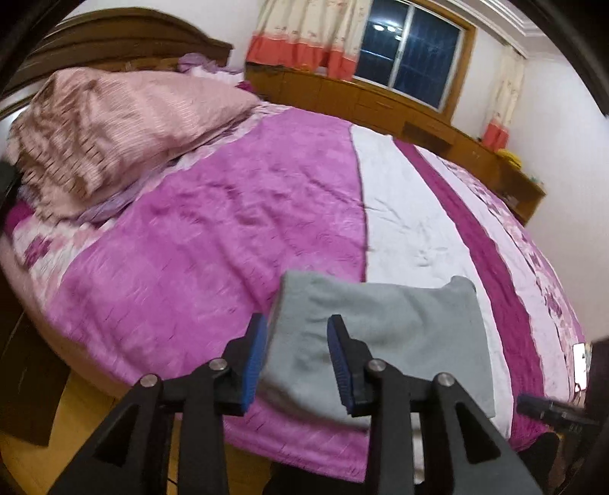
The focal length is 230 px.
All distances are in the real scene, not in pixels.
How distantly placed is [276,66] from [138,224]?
2318 millimetres

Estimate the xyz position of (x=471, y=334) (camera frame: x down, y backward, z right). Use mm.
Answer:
(111, -266, 267)

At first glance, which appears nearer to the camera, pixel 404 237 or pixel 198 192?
pixel 198 192

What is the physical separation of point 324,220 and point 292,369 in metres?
0.28

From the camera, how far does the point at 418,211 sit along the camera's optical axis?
0.53 m

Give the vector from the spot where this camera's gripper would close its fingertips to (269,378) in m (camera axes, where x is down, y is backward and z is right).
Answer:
(0.066, -0.050, -0.021)

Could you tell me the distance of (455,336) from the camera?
0.852 feet

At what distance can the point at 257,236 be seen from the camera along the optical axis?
0.33m

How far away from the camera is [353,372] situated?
0.07 m

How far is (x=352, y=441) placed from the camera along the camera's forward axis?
15.7 cm

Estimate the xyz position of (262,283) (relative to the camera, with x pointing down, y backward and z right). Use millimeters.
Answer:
(27, -267, -37)

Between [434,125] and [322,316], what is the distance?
2509 millimetres

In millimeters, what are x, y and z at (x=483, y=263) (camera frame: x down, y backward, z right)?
(8, -425, 454)

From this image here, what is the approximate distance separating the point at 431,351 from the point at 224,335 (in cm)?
24.4

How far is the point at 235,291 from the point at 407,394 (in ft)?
0.74

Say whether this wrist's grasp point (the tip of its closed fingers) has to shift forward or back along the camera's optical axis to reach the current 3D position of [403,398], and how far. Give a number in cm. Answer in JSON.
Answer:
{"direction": "back", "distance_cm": 7.4}

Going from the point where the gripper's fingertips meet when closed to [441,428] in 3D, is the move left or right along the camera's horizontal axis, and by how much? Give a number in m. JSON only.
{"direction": "right", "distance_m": 0.044}

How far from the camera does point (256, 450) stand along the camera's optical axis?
0.15 m

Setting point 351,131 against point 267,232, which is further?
point 351,131

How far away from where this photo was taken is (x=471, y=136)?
1967 mm

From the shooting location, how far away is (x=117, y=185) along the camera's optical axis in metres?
0.32

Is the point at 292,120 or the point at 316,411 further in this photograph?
the point at 292,120

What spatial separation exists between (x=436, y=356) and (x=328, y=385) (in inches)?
6.07

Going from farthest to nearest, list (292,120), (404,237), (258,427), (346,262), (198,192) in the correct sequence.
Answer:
(292,120) > (404,237) > (198,192) > (346,262) > (258,427)

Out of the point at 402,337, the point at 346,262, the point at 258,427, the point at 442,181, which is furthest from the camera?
the point at 442,181

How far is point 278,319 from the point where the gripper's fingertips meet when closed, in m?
0.09

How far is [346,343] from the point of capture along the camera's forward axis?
0.09 m
